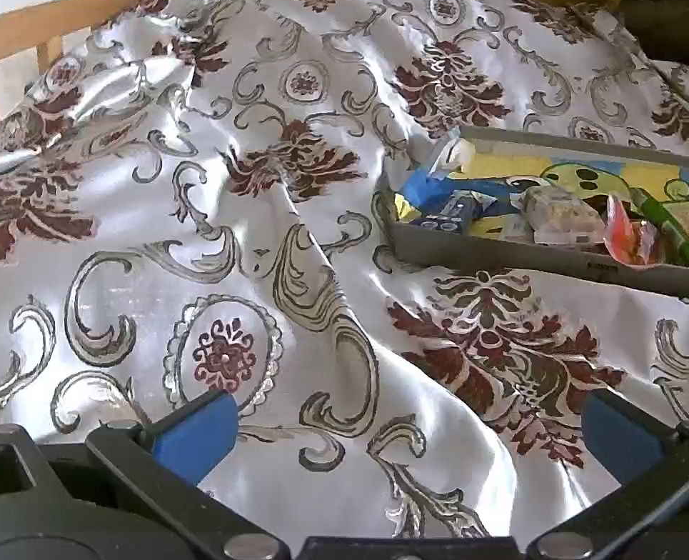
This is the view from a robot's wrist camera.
[request] For this image, determine the depth of point (495, 390).
[reply] It's about 279 mm away.
[request] Tell me: point (148, 142) or point (627, 213), which is nearer the camera?
[reply] Point (627, 213) is closer to the camera.
[request] Along the viewing direction, how far away is point (655, 41)?
[reply] That's 775 mm.
